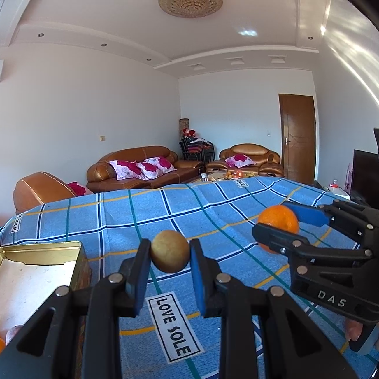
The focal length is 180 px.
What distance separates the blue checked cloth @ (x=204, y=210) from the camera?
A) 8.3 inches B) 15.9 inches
B)
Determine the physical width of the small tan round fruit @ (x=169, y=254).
1.0 inches
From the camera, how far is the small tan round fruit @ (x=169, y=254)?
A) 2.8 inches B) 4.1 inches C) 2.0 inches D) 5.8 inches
B)
